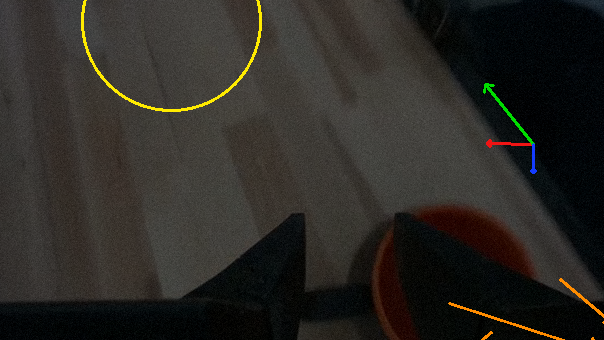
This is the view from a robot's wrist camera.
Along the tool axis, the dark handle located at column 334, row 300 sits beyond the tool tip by 13.1 centimeters.
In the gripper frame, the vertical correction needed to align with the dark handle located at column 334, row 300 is 14.0 centimeters down.
